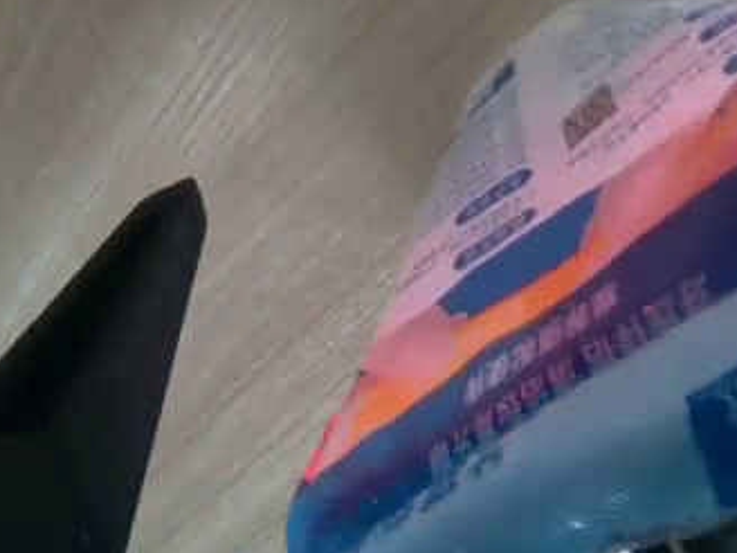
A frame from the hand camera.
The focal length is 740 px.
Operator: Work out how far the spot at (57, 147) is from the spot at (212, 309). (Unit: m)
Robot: approx 0.076 meters
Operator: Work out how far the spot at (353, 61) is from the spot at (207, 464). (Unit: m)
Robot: approx 0.177 meters
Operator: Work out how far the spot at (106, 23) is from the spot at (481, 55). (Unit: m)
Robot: approx 0.118 meters
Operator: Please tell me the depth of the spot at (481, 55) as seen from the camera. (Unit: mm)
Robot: Approximately 203 millimeters.
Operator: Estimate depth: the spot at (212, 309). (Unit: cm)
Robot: I'd say 27.0 centimeters.
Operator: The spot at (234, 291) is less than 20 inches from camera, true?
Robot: yes
